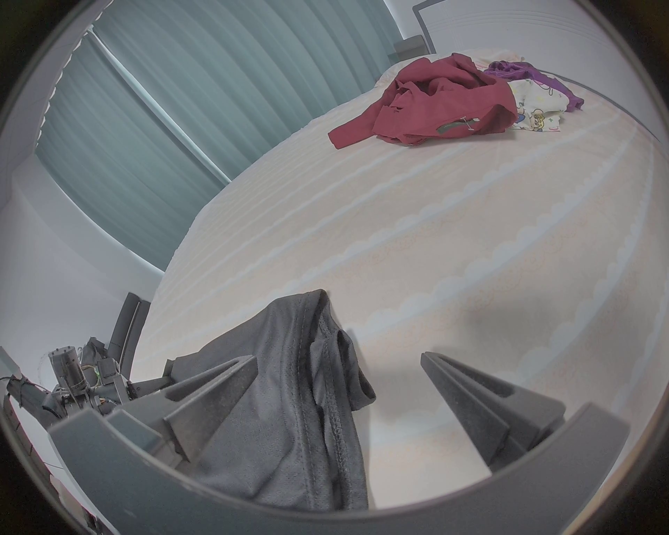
distance from camera to the spot at (328,309): 6.3 inches
distance from camera to the spot at (299,261): 8.6 inches
distance from camera to the spot at (361,267): 6.6 inches
